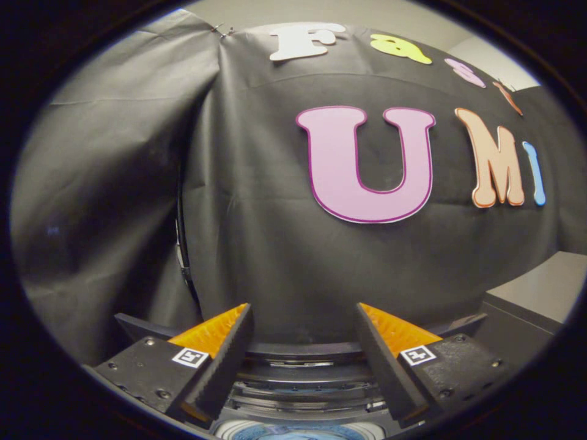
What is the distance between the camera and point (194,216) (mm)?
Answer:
338
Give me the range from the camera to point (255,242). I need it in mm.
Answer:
416
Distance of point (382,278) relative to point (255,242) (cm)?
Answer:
28.7
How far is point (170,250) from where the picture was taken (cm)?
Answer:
33.2
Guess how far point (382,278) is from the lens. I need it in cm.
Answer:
38.4
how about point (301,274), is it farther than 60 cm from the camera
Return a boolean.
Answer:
false
